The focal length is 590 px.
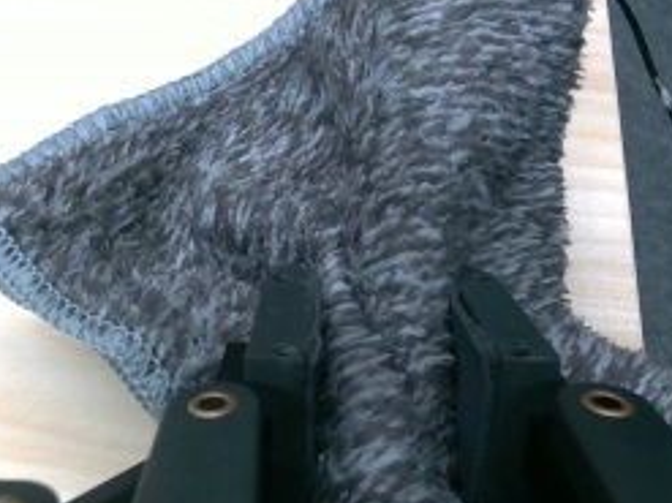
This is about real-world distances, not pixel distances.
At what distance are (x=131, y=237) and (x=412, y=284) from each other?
1.88 inches

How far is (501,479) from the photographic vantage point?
7.5 cm

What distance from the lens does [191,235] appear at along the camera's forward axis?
0.10 meters

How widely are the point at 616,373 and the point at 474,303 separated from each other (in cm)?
2.7

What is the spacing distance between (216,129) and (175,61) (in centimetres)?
7.4

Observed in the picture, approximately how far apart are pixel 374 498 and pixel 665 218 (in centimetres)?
94.2

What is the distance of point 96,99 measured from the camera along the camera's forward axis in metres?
0.17

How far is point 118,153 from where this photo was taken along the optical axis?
9.7 cm

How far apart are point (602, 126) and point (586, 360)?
99 mm

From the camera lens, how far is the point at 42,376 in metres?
0.14

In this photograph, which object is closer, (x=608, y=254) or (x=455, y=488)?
(x=455, y=488)

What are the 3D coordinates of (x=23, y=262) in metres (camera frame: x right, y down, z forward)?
(-0.049, 0.002, 0.091)

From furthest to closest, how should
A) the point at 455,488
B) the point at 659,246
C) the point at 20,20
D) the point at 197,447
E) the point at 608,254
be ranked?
the point at 659,246, the point at 20,20, the point at 608,254, the point at 455,488, the point at 197,447

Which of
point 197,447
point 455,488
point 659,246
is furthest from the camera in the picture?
point 659,246

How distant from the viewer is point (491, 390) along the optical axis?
0.239ft

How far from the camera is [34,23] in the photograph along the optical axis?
178mm

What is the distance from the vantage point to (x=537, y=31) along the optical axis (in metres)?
0.11

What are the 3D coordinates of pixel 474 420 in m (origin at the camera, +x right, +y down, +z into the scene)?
(0.018, 0.022, 0.077)

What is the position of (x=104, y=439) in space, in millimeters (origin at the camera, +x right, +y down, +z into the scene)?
(-52, 42, 130)

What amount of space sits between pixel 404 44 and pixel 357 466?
73 mm

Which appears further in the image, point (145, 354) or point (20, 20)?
point (20, 20)

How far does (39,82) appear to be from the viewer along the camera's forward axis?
16.9 centimetres

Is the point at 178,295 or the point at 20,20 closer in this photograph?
the point at 178,295
